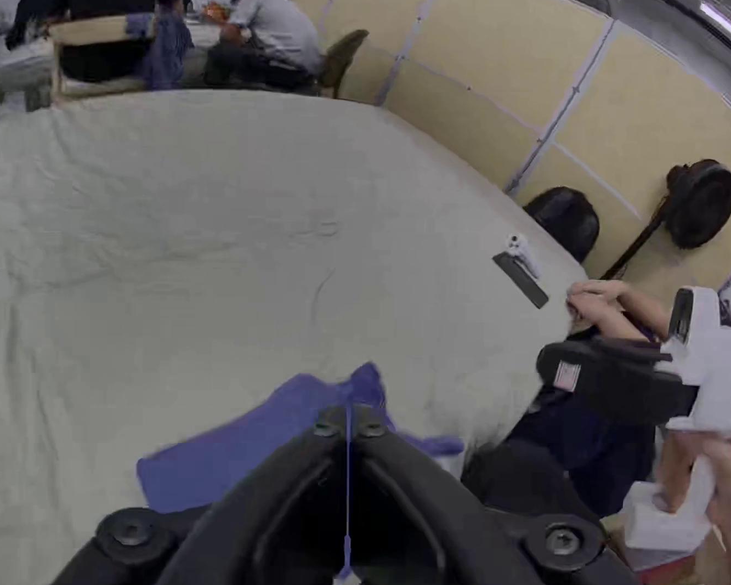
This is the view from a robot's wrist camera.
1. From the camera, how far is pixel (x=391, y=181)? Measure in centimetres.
74.0 centimetres from the camera.
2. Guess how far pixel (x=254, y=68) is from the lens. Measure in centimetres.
The depth is 121.3 centimetres.
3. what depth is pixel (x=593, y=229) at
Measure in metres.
Depth: 0.943 metres.
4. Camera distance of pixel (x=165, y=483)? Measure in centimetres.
Roughly 20.6 centimetres from the viewpoint.
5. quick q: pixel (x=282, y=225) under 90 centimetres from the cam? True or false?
true
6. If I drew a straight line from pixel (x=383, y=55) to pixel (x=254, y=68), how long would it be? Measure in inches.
I'd say 32.9 inches.
